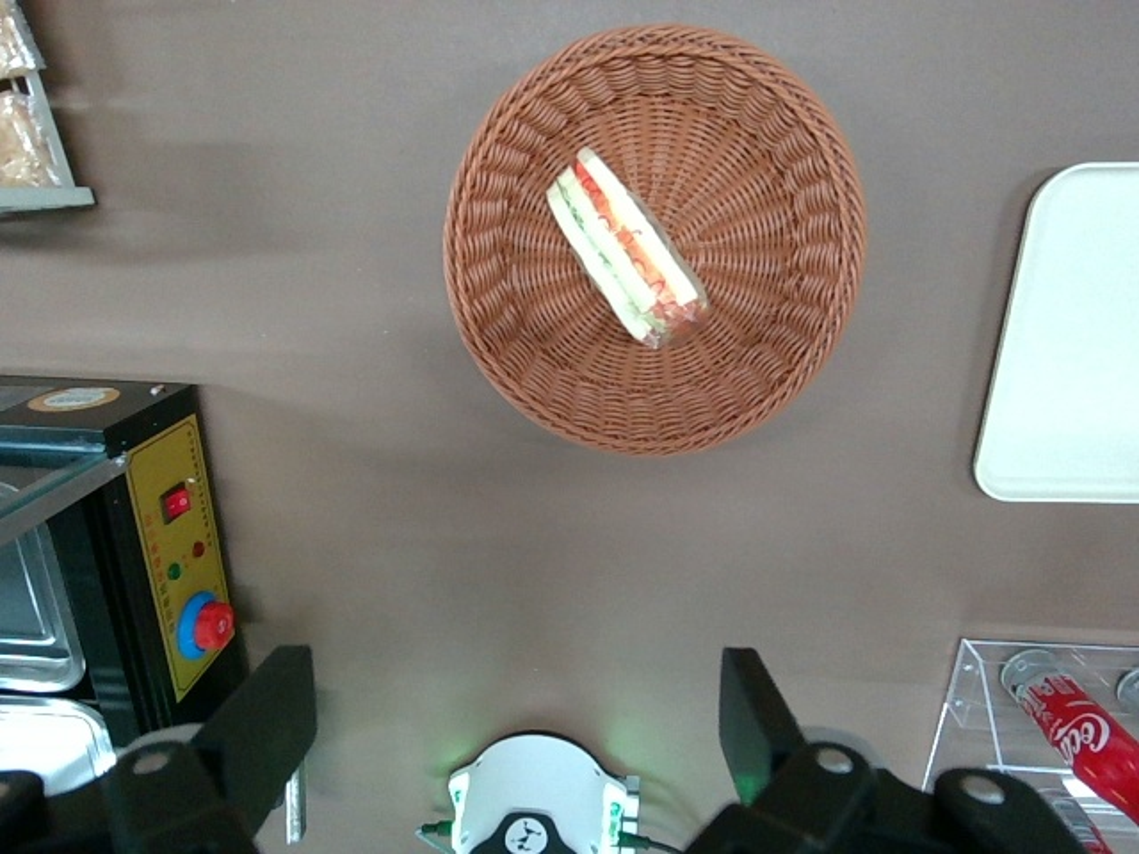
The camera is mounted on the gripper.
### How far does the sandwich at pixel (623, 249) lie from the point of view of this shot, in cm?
Approximately 44.0 cm.

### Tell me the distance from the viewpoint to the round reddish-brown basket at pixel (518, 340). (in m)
Looks like 0.544 m.

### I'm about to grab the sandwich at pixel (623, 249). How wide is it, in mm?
52 mm

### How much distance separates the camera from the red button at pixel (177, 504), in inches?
Depth: 22.3 in.

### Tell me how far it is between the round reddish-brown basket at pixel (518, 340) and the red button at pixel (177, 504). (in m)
About 0.314 m apart.

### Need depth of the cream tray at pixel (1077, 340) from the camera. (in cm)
Close to 53.7 cm.

